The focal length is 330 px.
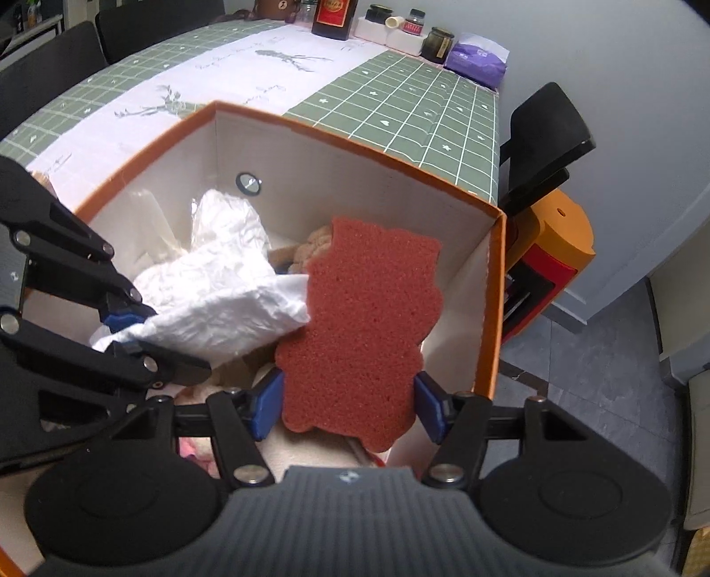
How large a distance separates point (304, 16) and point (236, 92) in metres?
0.581

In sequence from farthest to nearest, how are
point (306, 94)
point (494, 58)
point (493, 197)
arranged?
1. point (494, 58)
2. point (306, 94)
3. point (493, 197)

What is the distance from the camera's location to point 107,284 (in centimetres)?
11.5

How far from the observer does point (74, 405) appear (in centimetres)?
6.9

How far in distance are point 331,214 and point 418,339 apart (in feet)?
0.440

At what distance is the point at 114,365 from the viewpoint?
0.093 metres

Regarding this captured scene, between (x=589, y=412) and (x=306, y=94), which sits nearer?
(x=306, y=94)

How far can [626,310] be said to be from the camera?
1.526 m

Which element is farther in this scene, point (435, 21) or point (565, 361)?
point (565, 361)

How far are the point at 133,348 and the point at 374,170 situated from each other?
16.9cm

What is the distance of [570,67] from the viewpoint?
58.4 cm

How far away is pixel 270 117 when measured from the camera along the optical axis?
0.190 metres

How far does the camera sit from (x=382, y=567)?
3.4 centimetres

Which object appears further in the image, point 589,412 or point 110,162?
point 589,412

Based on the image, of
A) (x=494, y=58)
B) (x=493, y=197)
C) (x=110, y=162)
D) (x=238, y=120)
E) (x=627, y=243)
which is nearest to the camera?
(x=238, y=120)

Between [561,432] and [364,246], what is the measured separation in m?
0.125

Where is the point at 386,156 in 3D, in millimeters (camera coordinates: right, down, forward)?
(22, -88, 191)

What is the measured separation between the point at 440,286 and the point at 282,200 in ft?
0.468

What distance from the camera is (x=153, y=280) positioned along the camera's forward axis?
0.176 meters

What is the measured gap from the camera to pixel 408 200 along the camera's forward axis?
211mm

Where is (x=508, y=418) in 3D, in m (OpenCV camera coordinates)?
(0.046, 0.034, 0.084)

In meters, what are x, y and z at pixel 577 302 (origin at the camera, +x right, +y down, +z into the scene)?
(0.994, 0.011, 1.206)

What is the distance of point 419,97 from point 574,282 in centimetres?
105.5
